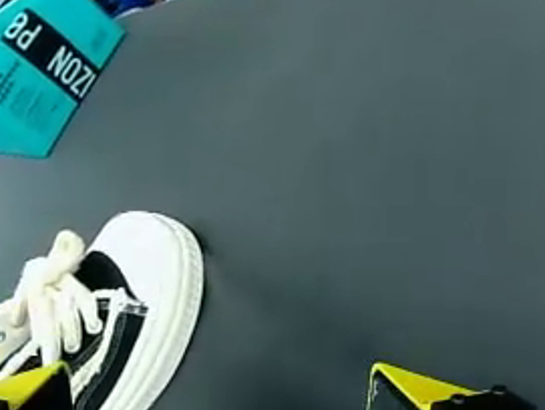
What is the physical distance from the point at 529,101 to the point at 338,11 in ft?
0.674

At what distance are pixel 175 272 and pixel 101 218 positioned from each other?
159mm

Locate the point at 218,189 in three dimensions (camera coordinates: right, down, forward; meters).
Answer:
(-0.042, -0.012, 0.325)

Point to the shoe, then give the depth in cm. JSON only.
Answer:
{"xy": [95, 322], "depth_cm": 22.8}

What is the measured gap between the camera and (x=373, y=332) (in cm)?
22.2

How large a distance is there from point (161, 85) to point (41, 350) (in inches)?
12.73

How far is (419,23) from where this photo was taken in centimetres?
32.0

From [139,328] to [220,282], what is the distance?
0.066 m

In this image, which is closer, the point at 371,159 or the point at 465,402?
the point at 465,402

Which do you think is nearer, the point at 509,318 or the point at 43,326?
the point at 509,318

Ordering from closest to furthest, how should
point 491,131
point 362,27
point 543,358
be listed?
1. point 543,358
2. point 491,131
3. point 362,27

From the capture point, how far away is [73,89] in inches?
19.99

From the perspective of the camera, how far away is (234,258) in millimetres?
287

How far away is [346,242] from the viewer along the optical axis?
0.257 m

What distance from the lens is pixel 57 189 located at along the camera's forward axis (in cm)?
44.2

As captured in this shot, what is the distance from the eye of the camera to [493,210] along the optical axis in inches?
8.78

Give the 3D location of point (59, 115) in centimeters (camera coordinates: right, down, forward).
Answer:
(-27.7, -12.0, 49.8)

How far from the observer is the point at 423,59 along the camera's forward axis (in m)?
0.299
